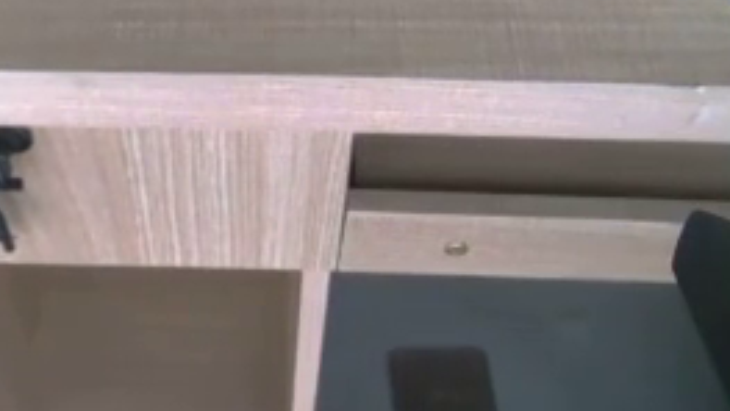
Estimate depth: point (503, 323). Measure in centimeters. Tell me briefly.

Along the camera's viewing axis, point (503, 323) is 99.1 cm out.

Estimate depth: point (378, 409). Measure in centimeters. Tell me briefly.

Along the camera's viewing axis, point (378, 409) is 91.1 cm out.

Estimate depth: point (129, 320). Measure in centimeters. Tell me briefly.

Along the camera's viewing axis, point (129, 320) is 83.2 cm out.

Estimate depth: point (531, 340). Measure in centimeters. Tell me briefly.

Along the camera's viewing axis, point (531, 340) is 98.2 cm out.

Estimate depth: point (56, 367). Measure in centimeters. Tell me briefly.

Along the camera's viewing axis, point (56, 367) is 79.2 cm out.

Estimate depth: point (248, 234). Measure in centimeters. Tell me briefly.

Along the camera's viewing axis, point (248, 234) is 39.9 cm out.

